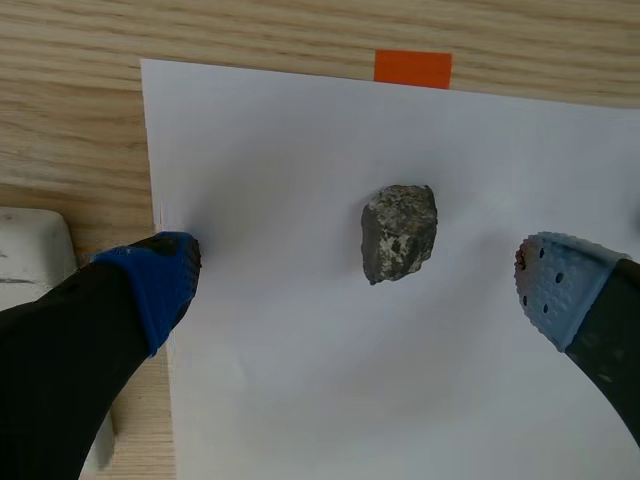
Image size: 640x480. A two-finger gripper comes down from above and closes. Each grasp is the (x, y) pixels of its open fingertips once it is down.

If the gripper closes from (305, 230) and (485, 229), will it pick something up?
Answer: Yes

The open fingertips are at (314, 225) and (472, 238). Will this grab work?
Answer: Yes

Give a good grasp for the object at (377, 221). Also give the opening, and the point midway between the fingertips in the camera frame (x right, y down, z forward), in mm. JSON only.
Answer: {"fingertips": [[326, 232], [465, 234]], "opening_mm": 43, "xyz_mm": [22, -4, 118]}

